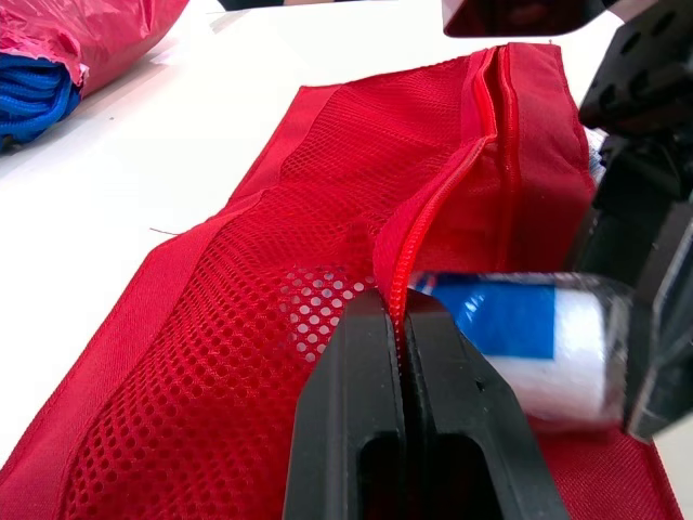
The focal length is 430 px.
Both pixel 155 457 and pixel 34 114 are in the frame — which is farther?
pixel 34 114

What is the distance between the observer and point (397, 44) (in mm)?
389

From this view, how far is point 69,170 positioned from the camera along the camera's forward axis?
0.269 metres

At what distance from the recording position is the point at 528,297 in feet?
0.316

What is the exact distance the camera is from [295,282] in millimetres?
127

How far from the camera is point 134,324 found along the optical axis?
0.149 meters

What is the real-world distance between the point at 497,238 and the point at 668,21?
0.248 feet

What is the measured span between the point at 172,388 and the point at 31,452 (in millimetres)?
50

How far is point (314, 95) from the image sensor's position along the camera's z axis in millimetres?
277

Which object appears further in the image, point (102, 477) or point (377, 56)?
point (377, 56)

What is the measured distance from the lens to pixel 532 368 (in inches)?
3.52

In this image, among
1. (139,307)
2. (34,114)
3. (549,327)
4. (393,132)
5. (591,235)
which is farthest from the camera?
(34,114)

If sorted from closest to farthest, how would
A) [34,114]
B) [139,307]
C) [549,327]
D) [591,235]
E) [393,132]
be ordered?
[549,327], [591,235], [139,307], [393,132], [34,114]

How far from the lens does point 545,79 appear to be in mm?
221

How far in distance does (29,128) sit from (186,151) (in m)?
0.134

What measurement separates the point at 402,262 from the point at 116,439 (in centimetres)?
8.5

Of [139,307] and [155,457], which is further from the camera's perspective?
[139,307]

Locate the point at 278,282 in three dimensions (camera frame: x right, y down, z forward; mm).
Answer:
(-21, 6, 130)

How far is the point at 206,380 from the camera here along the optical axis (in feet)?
0.357

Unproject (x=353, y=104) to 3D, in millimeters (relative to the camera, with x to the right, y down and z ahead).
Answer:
(2, -88, 235)

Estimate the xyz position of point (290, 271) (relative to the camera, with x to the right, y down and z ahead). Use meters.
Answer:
(-0.018, 0.003, 0.131)

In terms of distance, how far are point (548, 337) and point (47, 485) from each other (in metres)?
0.126

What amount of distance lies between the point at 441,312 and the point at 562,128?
156 mm
